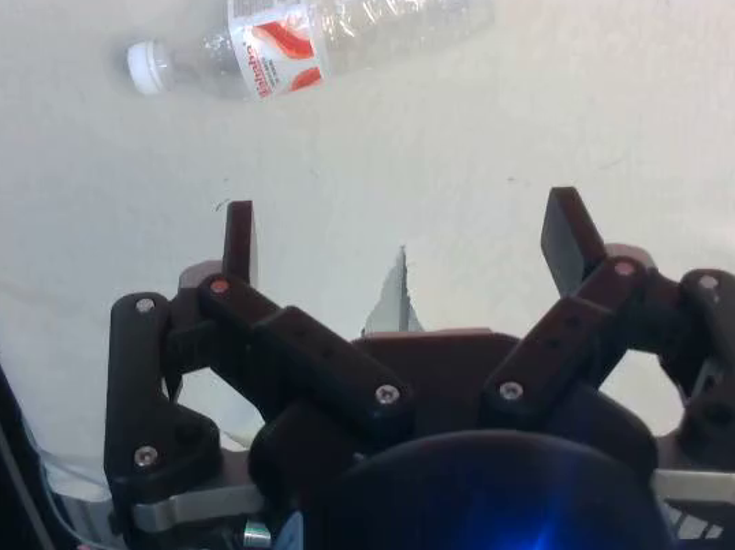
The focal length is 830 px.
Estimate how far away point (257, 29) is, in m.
0.492
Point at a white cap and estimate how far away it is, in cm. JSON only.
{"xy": [141, 53], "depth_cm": 52.6}
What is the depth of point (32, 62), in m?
0.569
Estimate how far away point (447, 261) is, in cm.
70.8
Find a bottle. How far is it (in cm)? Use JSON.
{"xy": [260, 40], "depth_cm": 49.5}
